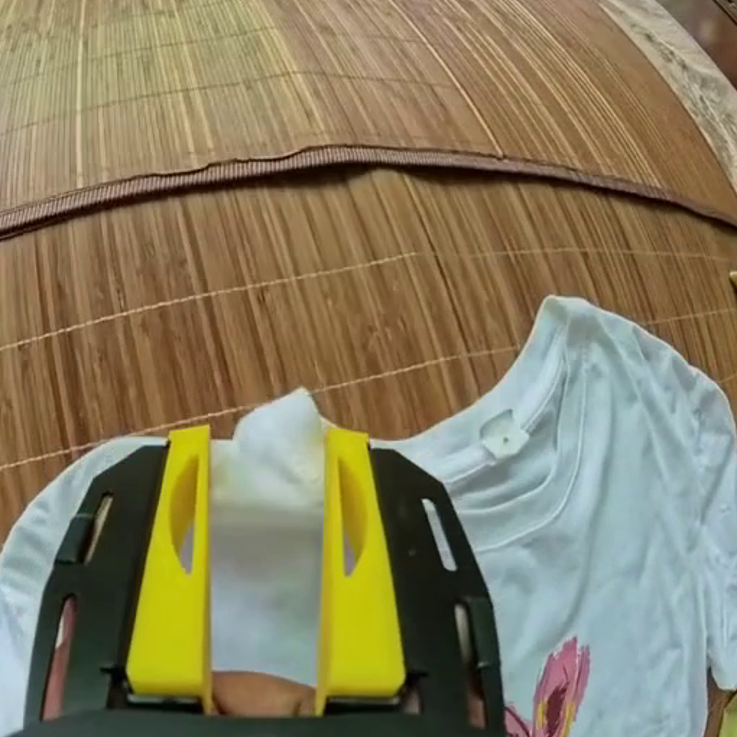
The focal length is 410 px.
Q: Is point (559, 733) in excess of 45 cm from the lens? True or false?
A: False.
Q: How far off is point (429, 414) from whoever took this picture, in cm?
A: Around 23.1 cm.
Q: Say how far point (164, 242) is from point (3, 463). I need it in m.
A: Around 0.151 m.
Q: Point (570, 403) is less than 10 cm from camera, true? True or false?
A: False.
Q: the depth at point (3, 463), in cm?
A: Around 14.7 cm.
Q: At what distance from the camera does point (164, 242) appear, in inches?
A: Around 8.1 in.
